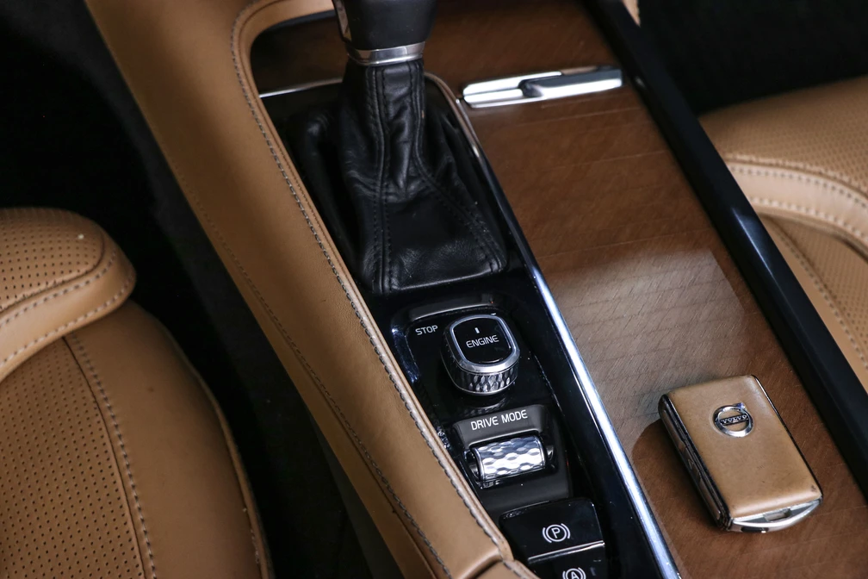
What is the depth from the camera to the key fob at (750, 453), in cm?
53.2
